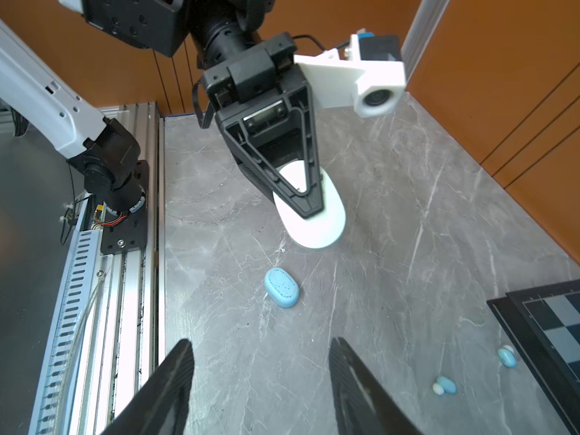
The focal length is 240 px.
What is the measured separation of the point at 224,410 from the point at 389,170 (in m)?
0.513

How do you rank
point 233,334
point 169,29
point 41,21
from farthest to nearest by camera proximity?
point 41,21 > point 233,334 > point 169,29

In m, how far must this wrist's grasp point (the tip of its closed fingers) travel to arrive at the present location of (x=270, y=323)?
0.282

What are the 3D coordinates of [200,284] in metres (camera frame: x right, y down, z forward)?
(-0.142, 0.098, 0.372)

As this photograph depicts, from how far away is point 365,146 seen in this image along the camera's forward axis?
604 mm

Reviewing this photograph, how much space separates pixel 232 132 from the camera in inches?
6.30

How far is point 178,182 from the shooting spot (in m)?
0.473

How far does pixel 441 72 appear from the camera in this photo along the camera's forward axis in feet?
2.249

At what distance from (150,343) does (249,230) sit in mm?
218

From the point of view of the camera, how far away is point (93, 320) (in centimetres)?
32.1

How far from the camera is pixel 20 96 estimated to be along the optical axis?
0.241 m

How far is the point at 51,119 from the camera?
0.861 feet

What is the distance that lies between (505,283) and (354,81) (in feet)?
1.484

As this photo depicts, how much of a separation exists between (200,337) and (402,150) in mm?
570

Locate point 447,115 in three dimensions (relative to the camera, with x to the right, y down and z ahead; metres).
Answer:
(0.411, -0.254, 0.695)

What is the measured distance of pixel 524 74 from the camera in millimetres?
534

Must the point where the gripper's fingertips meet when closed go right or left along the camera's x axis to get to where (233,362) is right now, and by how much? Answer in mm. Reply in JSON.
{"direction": "left", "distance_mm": 64}

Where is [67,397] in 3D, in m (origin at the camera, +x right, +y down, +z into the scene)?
(-0.272, 0.207, 0.273)

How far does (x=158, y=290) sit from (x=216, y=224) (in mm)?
138

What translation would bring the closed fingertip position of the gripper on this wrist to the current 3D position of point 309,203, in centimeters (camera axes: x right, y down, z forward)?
(2.4, -5.6, 6.3)

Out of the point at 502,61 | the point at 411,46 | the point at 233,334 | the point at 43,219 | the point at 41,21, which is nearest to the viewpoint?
the point at 233,334

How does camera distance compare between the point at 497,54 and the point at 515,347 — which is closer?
the point at 515,347

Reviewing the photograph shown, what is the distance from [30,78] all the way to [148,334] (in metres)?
0.326

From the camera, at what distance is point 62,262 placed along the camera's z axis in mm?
355

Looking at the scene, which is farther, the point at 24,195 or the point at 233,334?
the point at 24,195

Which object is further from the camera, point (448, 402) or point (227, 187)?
point (227, 187)

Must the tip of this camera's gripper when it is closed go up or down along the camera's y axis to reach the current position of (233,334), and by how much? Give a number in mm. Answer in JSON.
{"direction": "down", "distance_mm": 107}
